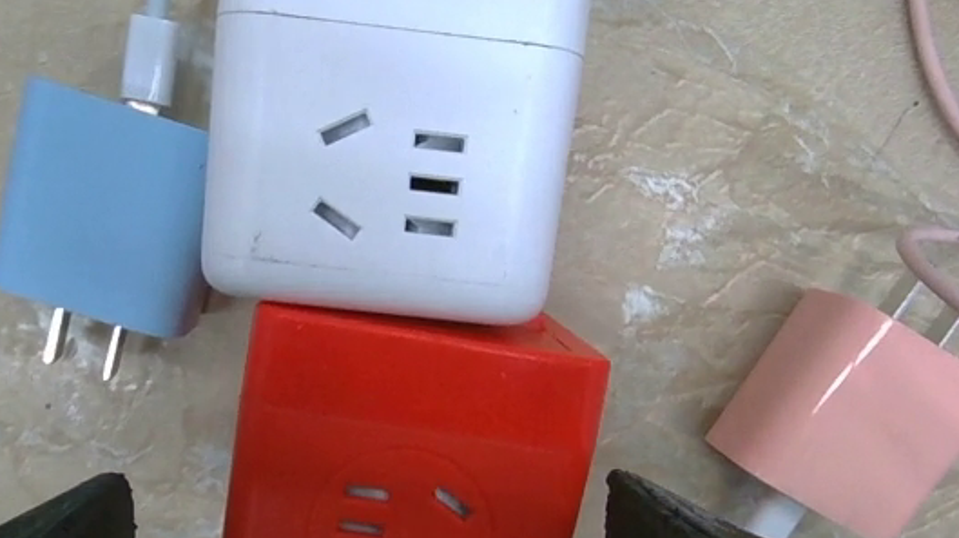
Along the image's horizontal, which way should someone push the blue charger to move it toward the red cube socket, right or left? right
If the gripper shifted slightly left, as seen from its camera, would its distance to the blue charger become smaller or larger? smaller
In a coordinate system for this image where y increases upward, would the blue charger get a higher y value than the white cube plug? no
